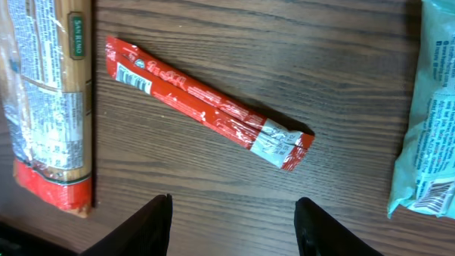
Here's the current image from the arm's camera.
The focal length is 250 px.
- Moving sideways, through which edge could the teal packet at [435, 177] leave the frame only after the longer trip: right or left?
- Left
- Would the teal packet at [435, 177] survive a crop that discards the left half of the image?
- Yes
